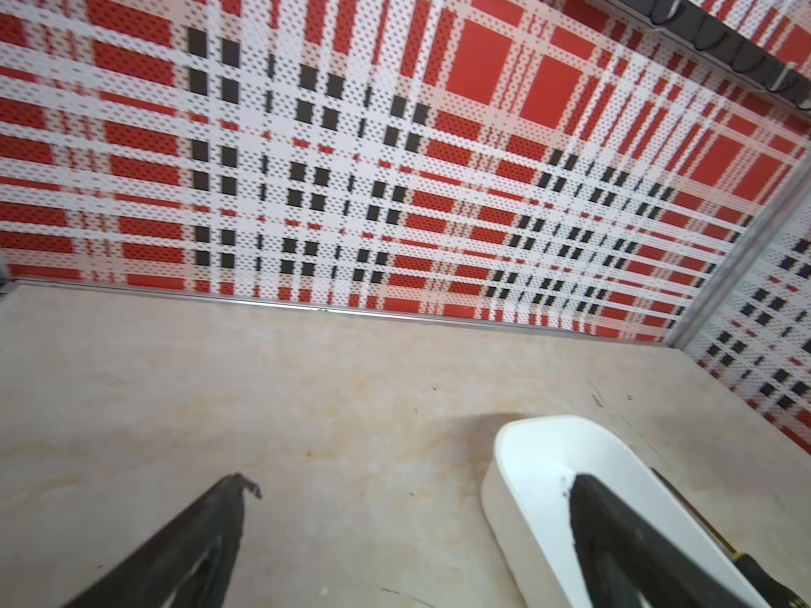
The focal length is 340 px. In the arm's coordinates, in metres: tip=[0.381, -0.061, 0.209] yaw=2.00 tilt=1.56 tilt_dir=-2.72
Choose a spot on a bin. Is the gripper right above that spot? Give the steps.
Bin: at (534, 462)
Spot straight below the gripper: below the picture
Error right in the picture: about 0.187 m
Error up in the picture: about 0.181 m
Picture right, in the arm's axes = (cos(yaw), sin(yaw)) = (cos(2.00), sin(2.00)) = (-0.416, 0.909)
Picture up, in the arm's axes = (-sin(yaw), cos(yaw)) = (-0.909, -0.416)
Move = error right * picture right + error up * picture up = 0.187 * (-0.416, 0.909) + 0.181 * (-0.909, -0.416) = (-0.242, 0.095) m
Goal = tip + move = (0.381, -0.061) + (-0.242, 0.095) = (0.139, 0.034) m
Distance to move = sqrt((-0.242)^2 + 0.095^2) = 0.260 m
Lined up (within 0.02 m)? 0.260 >= 0.02, so no
